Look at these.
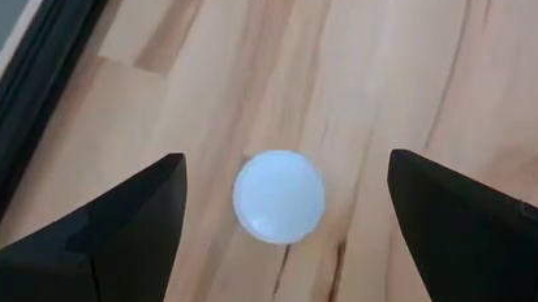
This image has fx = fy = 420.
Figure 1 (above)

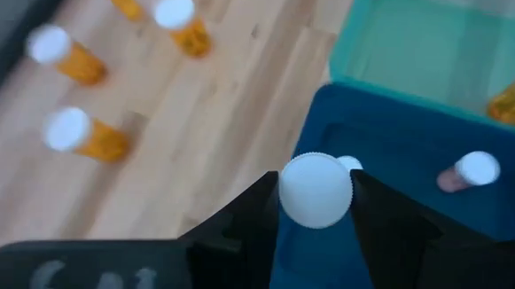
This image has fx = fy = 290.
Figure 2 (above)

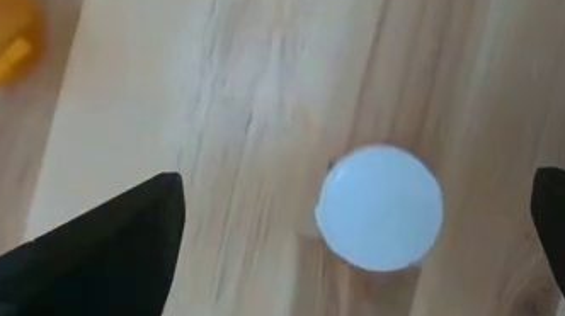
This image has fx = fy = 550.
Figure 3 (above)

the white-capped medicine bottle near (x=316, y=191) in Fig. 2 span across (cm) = 2.4
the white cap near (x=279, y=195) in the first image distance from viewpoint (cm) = 11.6
